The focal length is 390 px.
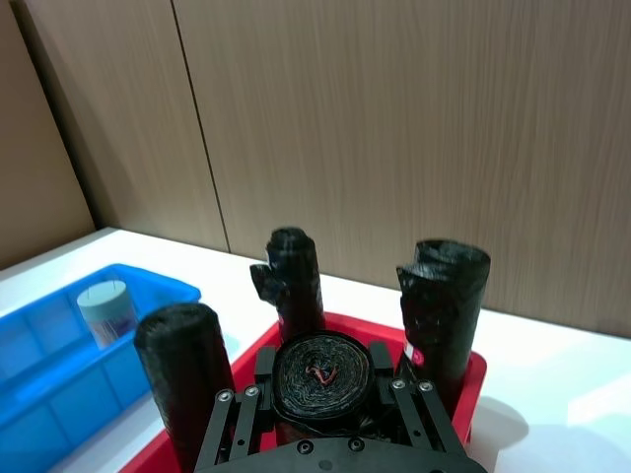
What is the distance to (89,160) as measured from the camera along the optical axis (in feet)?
2.641

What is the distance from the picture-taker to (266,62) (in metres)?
0.483

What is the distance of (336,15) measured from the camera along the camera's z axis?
0.411 m

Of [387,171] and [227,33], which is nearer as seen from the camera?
[387,171]

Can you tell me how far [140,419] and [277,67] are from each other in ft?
1.360

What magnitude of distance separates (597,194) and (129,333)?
45.0cm

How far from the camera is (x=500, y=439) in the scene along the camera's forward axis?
11.88 inches

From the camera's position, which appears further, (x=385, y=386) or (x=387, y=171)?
(x=387, y=171)

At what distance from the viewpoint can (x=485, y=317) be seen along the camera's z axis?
44.0cm

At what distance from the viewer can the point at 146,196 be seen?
2.446 ft

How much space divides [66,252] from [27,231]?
8.6 cm

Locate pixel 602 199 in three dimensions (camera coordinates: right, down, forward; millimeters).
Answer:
(259, -33, 344)

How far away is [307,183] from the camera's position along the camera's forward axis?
0.523 m

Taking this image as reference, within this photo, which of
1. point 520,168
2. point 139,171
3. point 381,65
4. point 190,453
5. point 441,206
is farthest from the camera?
point 139,171

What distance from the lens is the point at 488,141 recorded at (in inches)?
14.87

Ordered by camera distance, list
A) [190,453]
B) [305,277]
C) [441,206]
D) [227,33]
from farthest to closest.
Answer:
[227,33], [441,206], [305,277], [190,453]

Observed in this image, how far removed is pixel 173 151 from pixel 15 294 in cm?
35.3

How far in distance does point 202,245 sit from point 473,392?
1.822 ft

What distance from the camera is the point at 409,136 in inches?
16.50

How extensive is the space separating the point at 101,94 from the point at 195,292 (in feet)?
1.592

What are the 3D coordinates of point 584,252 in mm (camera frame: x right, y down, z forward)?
(261, 15, 371)

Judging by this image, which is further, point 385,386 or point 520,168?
point 520,168

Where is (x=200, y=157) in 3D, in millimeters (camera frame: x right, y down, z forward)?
(-181, -127, 619)
